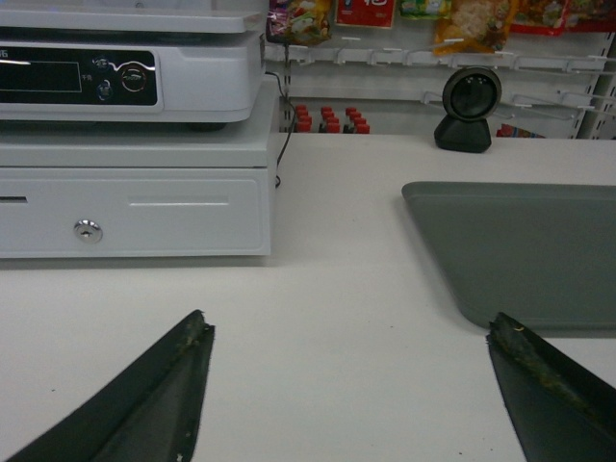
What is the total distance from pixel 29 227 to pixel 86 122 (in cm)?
9.7

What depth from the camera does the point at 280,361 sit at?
0.259 metres

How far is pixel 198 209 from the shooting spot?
316 millimetres

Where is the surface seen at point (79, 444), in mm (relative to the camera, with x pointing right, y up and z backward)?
(-36, -31, -58)

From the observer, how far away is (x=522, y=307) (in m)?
0.312

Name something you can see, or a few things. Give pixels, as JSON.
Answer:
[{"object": "tray", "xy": [525, 245]}]

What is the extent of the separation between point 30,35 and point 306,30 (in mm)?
869

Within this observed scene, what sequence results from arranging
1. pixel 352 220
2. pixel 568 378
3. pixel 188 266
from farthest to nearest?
pixel 352 220 > pixel 188 266 > pixel 568 378

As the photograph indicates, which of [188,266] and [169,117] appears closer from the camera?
[169,117]

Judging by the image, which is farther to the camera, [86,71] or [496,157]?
[496,157]

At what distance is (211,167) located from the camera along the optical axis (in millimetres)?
302

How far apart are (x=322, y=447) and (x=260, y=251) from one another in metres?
0.177

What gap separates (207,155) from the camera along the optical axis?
0.295 meters

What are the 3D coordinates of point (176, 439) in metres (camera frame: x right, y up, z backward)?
(-0.029, -0.043, -0.082)

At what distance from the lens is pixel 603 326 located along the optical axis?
0.290m

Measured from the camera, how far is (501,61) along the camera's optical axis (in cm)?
108.2

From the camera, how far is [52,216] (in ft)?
1.011

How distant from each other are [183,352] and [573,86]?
4.632ft
